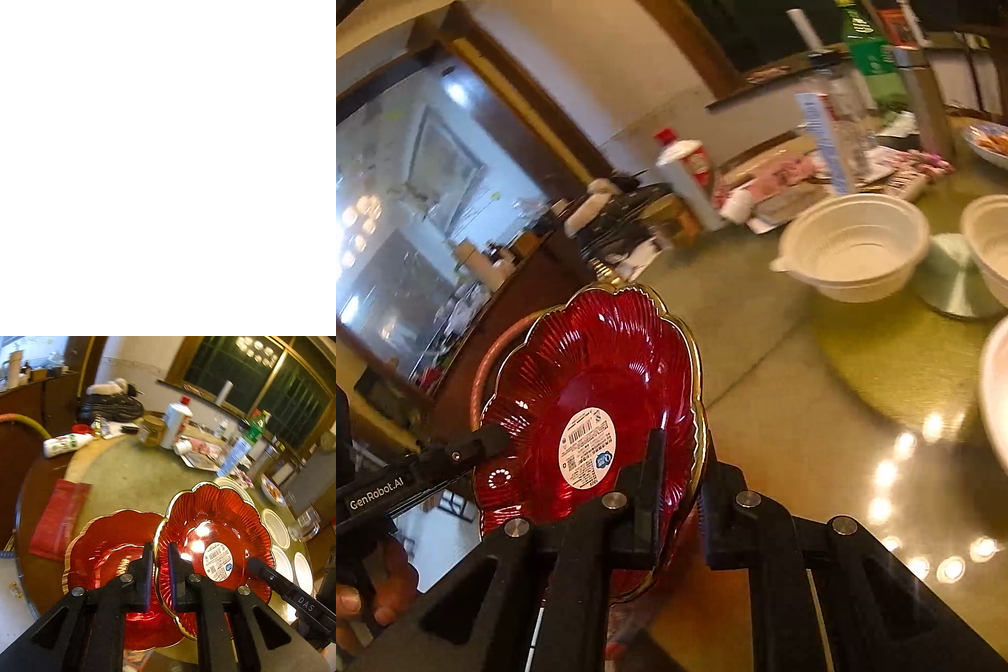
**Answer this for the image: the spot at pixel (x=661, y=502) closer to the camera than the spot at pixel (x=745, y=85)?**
Yep.

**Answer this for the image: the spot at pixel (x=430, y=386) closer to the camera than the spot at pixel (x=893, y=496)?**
Nope.

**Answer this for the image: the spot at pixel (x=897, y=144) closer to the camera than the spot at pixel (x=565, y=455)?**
Nope.

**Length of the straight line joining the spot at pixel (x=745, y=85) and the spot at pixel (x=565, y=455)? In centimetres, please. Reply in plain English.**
The distance of the spot at pixel (x=745, y=85) from the spot at pixel (x=565, y=455) is about 170.6 centimetres.

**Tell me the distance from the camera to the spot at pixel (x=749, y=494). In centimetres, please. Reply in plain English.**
The range from the camera to the spot at pixel (x=749, y=494) is 7.8 centimetres.

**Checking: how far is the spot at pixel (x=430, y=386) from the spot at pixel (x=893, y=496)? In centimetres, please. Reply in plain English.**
Measured in 3D, the distance from the spot at pixel (x=430, y=386) to the spot at pixel (x=893, y=496) is 132.9 centimetres.

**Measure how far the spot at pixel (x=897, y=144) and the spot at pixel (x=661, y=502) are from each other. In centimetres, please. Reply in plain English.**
Straight-line distance, the spot at pixel (x=897, y=144) to the spot at pixel (x=661, y=502): 63.4 centimetres.

